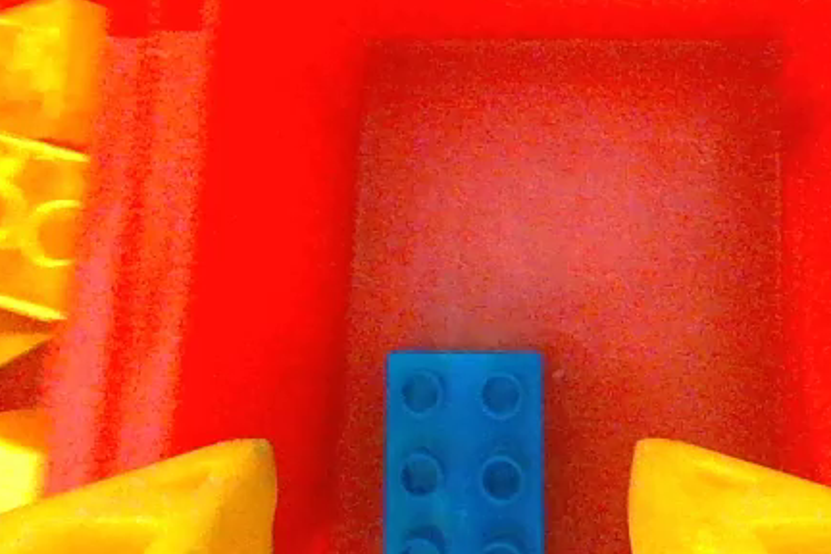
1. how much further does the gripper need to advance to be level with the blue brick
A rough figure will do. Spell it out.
four centimetres
